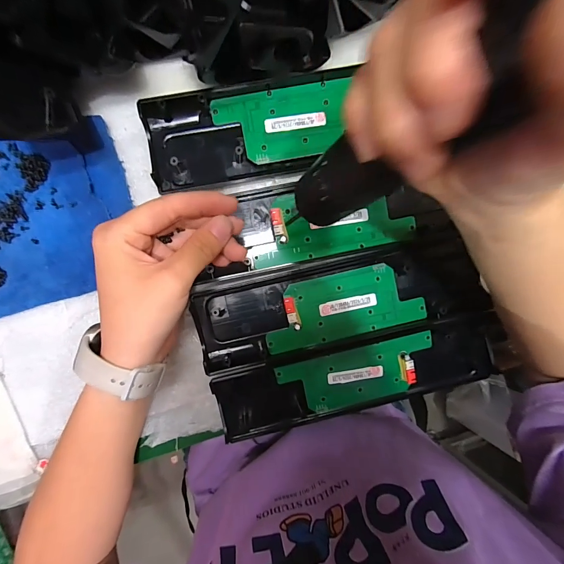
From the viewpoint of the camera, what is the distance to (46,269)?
25.9 cm

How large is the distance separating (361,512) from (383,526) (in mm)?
18

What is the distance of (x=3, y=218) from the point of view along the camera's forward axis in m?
0.258

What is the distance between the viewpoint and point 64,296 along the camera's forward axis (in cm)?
25.9

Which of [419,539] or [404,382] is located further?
[404,382]

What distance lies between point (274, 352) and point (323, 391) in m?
0.056

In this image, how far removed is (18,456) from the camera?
10.07 inches

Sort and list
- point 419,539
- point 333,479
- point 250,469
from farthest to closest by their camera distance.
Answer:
point 250,469, point 333,479, point 419,539

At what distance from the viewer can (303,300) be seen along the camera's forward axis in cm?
27.5

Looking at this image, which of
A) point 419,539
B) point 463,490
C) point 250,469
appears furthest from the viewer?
point 250,469

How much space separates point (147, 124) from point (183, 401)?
0.753 ft

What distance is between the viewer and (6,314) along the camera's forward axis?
0.832ft

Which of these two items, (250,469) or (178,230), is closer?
(178,230)

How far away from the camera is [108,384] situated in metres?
0.193

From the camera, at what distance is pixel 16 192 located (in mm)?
260

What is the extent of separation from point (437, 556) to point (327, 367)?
5.53 inches

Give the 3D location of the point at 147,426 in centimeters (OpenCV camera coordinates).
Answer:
(-12.0, 13.0, 27.4)

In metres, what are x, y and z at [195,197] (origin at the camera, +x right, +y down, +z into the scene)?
(-0.055, -0.051, 0.210)

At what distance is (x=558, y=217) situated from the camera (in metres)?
0.164

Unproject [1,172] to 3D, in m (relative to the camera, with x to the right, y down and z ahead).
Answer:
(-0.225, -0.086, 0.261)

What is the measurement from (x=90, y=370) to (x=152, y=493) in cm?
106.1

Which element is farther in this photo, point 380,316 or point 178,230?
point 380,316
